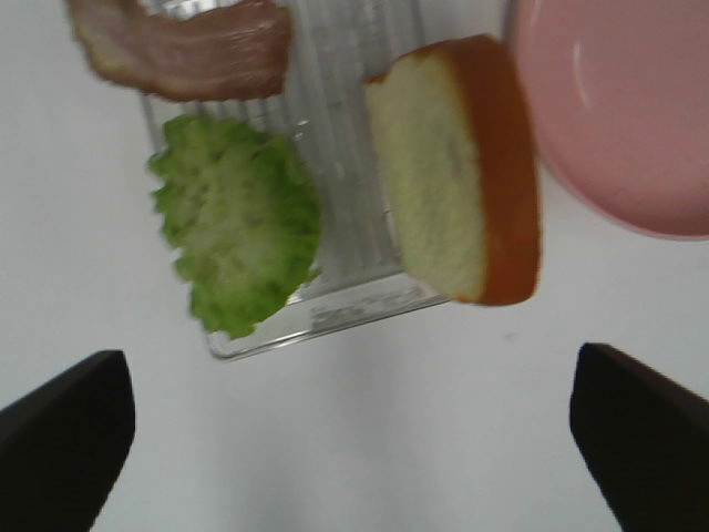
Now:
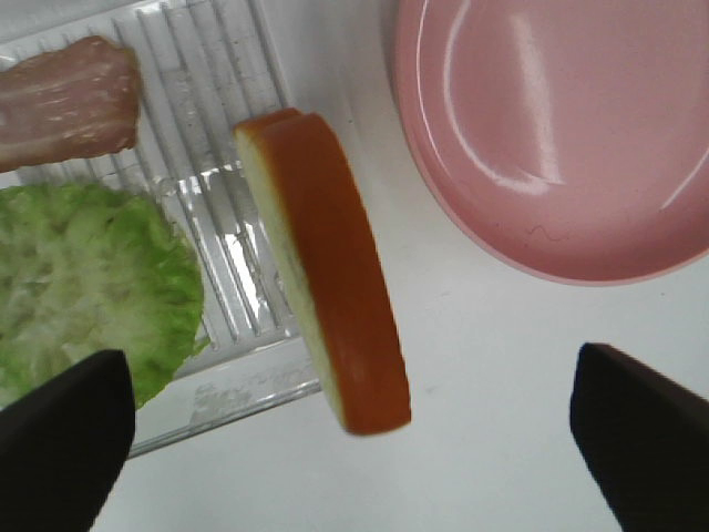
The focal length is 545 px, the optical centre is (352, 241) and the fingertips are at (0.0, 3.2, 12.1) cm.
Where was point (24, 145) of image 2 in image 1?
[195, 83]
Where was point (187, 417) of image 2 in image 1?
[308, 325]
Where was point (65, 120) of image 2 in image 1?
[230, 65]
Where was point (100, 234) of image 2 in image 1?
[245, 166]
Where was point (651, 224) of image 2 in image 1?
out of view
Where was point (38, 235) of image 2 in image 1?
[201, 159]
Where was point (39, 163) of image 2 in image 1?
[205, 100]
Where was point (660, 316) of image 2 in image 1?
out of view
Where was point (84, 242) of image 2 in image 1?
[233, 171]
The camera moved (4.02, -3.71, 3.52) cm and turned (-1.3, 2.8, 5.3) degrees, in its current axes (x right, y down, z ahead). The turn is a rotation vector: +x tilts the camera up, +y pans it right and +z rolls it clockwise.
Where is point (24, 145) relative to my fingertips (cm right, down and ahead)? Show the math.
In image 1: (195, 83)
Lens distortion: small
Without the rotation = (195, 83) rotated by (1.3, -2.8, -5.3) degrees = (150, 84)
Disparity in x = 150 − 24 = 126 px
Pixels from centre = 150 − 352 = -202 px
Depth = (focal length × move right − pixels from centre × move ahead) / disparity = (545 × 4.02 − (-202) × 3.52) / 126 = (2190.9 − (-711.04)) / 126 = 2901.94 / 126 = 23.0 cm
Right of the camera ≈ -13.6 cm
Down from the camera ≈ -4.0 cm
Offset = (right, down, depth) − fingertips = (-13.6, -4.0, 23.0) − (0.0, 3.2, 12.1) = (-13.6, -7.2, 10.9) cm
Is that point where the fingertips would close? no
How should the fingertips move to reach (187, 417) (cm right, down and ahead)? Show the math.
In image 1: (308, 325)
Lens distortion: small
Without the rotation = (308, 325) rotated by (1.3, -2.8, -5.3) degrees = (289, 318)
Disparity in x = 289 − 187 = 102 px
Pixels from centre = 289 − 352 = -63 px
Depth = (focal length × move right − pixels from centre × move ahead) / disparity = (545 × 4.02 − (-63) × 3.52) / 102 = (2190.9 − (-221.76)) / 102 = 2412.66 / 102 = 23.7 cm
Right of the camera ≈ -7.0 cm
Down from the camera ≈ 7.5 cm
Offset = (right, down, depth) − fingertips = (-7.0, 7.5, 23.7) − (0.0, 3.2, 12.1) = (-7.0, 4.3, 11.6) cm
Is that point where the fingertips would close? no
